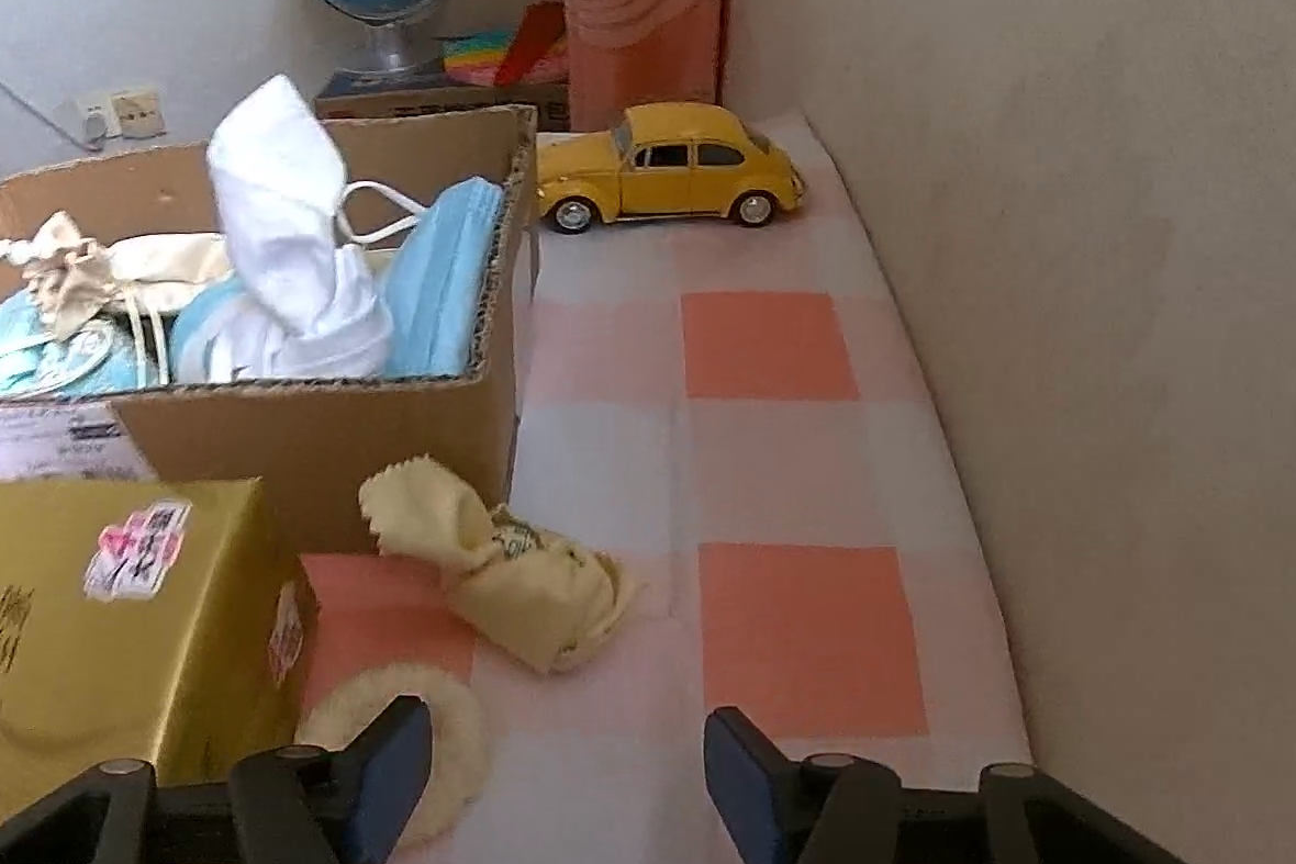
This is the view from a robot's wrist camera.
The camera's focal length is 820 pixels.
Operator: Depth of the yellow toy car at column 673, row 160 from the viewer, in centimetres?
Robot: 29.9 centimetres.
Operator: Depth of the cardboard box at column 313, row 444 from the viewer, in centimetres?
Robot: 18.0 centimetres.
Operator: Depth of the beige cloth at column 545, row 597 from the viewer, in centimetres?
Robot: 17.9 centimetres.
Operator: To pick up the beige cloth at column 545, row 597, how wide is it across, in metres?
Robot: 0.026 metres.
